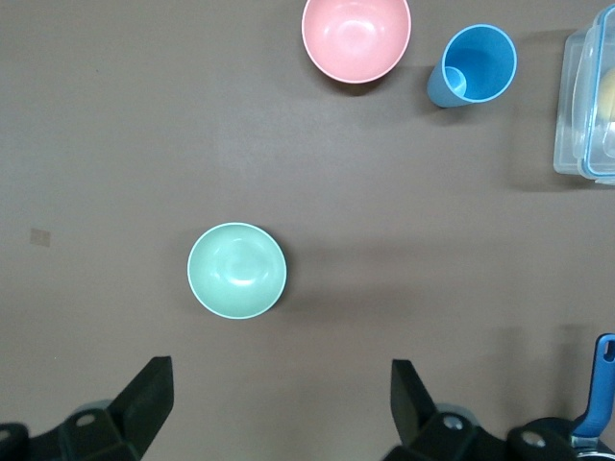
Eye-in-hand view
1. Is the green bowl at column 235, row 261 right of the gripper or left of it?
Left
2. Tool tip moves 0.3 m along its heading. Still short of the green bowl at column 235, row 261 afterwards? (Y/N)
Y
